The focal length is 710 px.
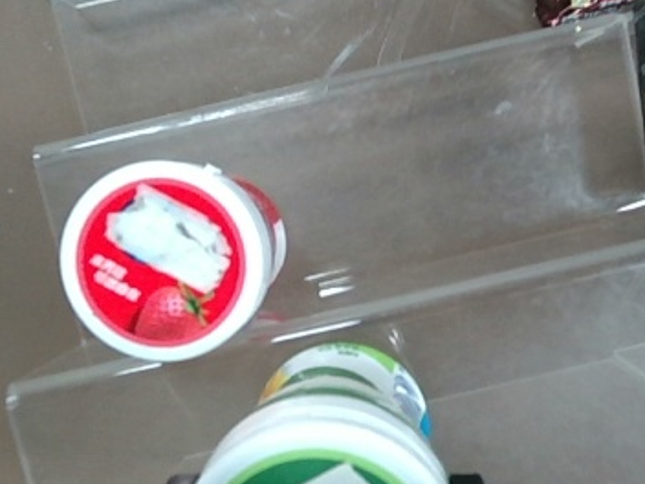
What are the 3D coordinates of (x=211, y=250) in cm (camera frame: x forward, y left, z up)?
(19.0, 2.9, -0.2)

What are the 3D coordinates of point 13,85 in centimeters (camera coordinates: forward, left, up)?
(36.4, 15.3, 7.8)

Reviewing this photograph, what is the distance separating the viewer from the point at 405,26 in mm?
351

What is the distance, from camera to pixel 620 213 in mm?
267

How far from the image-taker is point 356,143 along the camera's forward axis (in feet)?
0.89

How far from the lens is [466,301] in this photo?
21.1 cm

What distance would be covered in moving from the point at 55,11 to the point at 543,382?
29.4 cm

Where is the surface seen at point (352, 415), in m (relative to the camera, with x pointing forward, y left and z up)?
(0.135, -0.006, -0.033)

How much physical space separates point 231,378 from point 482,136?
13.3 centimetres

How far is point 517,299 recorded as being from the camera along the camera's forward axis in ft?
0.69

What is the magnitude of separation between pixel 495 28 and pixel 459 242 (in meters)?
0.14

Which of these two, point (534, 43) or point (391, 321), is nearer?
point (391, 321)

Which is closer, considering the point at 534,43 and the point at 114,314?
the point at 114,314

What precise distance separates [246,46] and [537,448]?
0.24 meters

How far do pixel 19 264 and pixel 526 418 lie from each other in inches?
10.63

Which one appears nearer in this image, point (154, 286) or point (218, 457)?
point (218, 457)

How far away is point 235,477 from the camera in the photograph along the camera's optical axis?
0.13m

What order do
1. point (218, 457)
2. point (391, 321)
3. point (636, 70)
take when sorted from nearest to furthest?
point (218, 457) → point (391, 321) → point (636, 70)

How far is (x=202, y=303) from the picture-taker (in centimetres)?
19.1

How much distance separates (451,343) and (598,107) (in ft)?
0.39

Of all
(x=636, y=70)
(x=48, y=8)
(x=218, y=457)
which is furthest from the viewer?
(x=48, y=8)

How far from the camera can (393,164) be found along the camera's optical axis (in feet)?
0.89

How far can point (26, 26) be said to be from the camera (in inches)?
14.25
